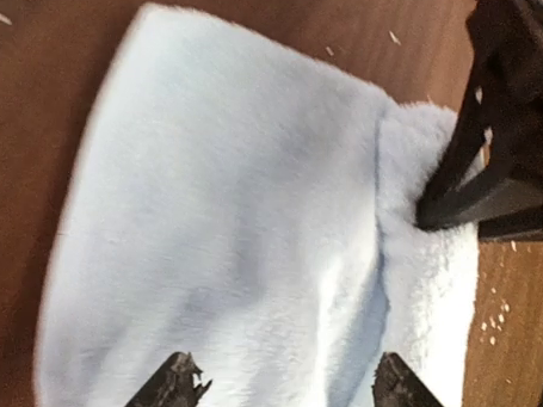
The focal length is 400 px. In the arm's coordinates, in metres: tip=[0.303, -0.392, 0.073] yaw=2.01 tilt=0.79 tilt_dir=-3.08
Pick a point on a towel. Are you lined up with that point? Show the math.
Towel: pixel (236, 230)
Where the gripper would land if lowered vertically: (235, 346)
Error right in the image ≈ 0.000 m
Error up in the image ≈ 0.044 m
Image right, in the arm's axes = (cos(yaw), sin(yaw)) = (cos(2.01), sin(2.01)) = (-0.425, 0.905)
Image up, in the arm's axes = (-sin(yaw), cos(yaw)) = (-0.905, -0.425)
Move = error right × image right + error up × image up = 0.000 × (-0.425, 0.905) + 0.044 × (-0.905, -0.425) = (-0.040, -0.019) m
New position = tip + move = (0.303, -0.392) + (-0.040, -0.019) = (0.263, -0.411) m
Length of the move = √((-0.040)² + (-0.019)²) = 0.044 m
Lined up (within 0.02 m)? 0.044 ≥ 0.02, so no
